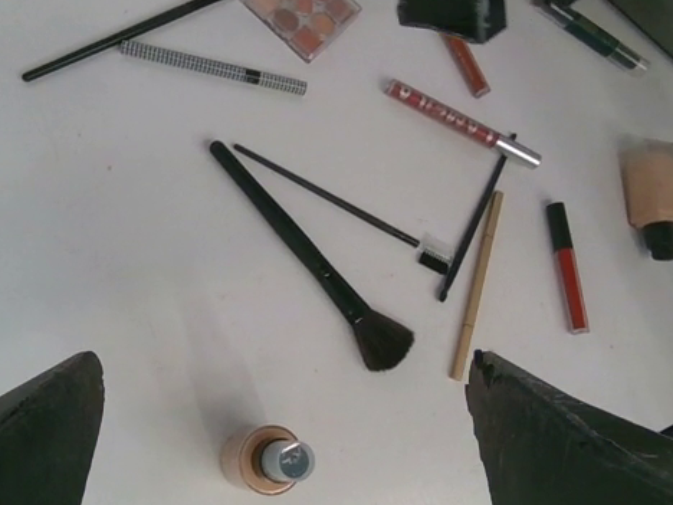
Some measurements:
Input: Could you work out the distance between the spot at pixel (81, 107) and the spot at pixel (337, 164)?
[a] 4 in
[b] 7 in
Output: b
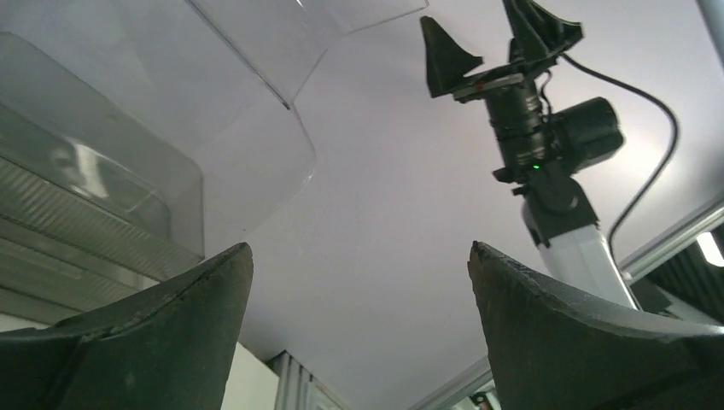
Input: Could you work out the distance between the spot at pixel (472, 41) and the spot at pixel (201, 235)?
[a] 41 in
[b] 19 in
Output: b
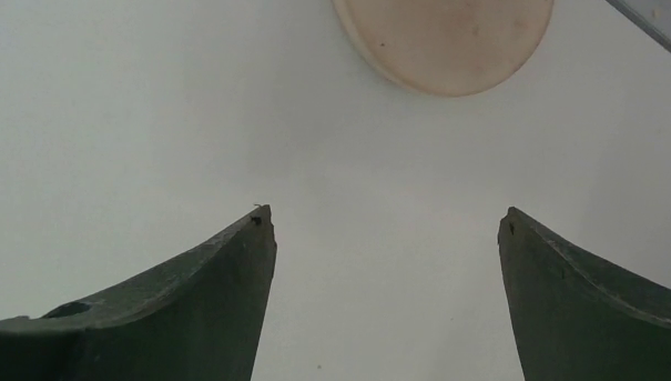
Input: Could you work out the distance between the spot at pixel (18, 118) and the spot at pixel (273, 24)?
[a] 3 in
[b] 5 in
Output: a
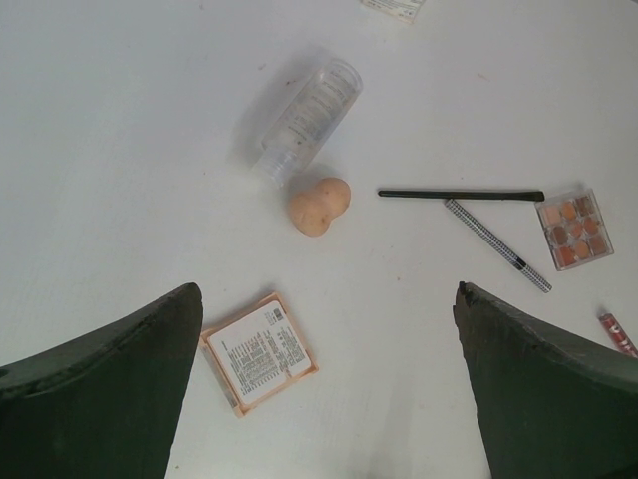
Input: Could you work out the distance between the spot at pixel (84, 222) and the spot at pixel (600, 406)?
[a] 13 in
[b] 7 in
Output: a
